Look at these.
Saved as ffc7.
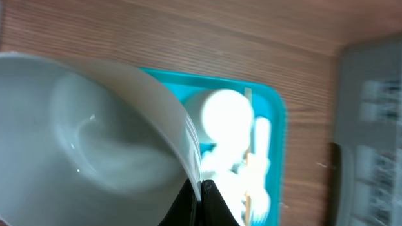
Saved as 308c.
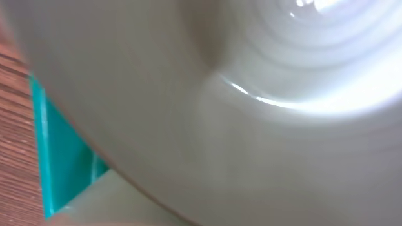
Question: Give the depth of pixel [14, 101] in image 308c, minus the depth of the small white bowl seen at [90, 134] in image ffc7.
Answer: -4.3 cm

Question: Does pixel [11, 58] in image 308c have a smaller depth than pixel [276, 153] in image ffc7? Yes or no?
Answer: yes

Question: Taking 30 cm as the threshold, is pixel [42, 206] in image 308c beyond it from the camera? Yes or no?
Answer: no

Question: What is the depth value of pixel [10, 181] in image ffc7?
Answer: 10.9 cm

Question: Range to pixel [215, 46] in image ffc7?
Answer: 30.5 cm

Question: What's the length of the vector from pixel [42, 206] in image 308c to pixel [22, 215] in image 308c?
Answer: 2.1 cm

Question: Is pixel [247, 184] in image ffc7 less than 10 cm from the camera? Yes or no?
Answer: no

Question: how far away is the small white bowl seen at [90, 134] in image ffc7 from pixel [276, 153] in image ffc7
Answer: 26.2 cm

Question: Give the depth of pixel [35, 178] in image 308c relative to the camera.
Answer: 11.8 cm

